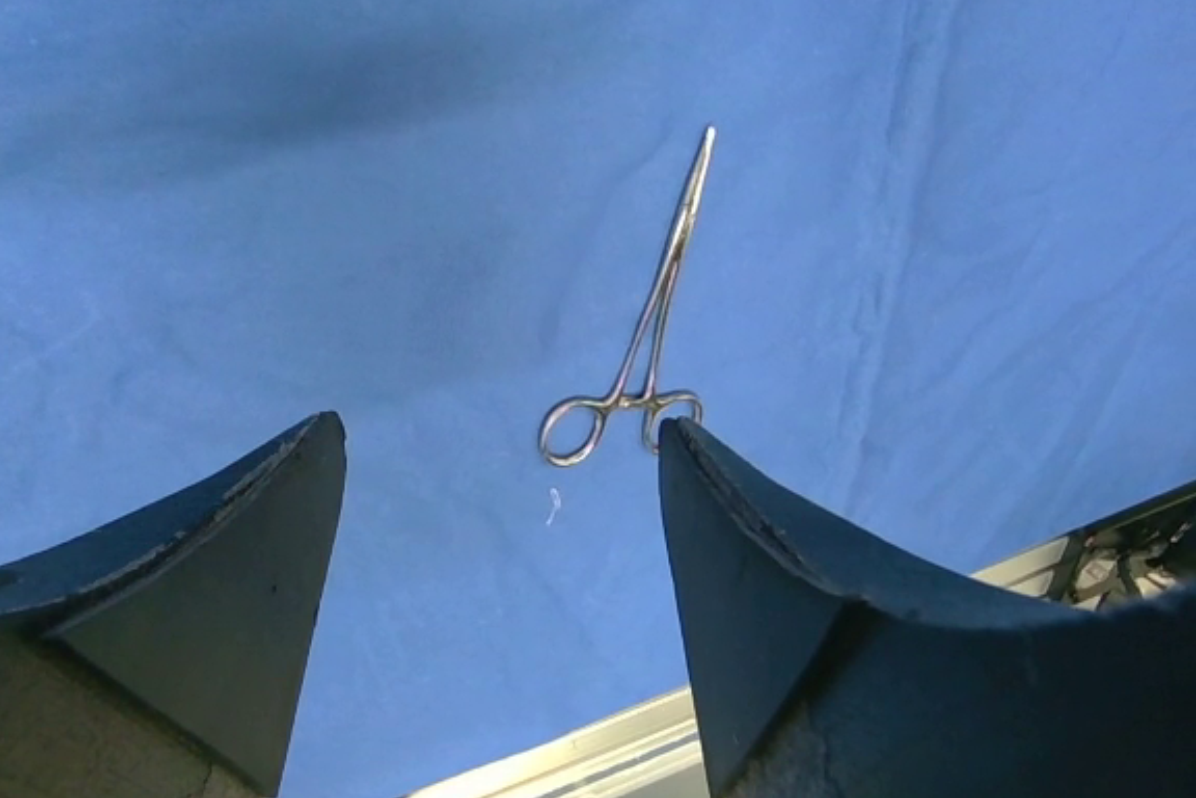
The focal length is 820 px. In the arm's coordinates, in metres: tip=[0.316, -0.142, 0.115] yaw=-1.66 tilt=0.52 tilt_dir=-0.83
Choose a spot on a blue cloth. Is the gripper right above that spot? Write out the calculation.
Blue cloth: pixel (266, 129)
Where the gripper would land: (393, 239)
Error right in the picture ≈ -0.029 m
Error up in the picture ≈ 0.034 m
Picture right, in the arm's axes = (cos(yaw), sin(yaw)) = (cos(-1.66), sin(-1.66)) = (-0.089, -0.996)
Picture up, in the arm's axes = (-sin(yaw), cos(yaw)) = (0.996, -0.089)
Move = error right × picture right + error up × picture up = -0.029 × (-0.089, -0.996) + 0.034 × (0.996, -0.089) = (0.036, 0.026) m
New position = tip + move = (0.316, -0.142) + (0.036, 0.026) = (0.352, -0.116) m
Length of the move = √(0.036² + 0.026²) = 0.044 m
Lined up (within 0.02 m)? 0.044 ≥ 0.02, so no
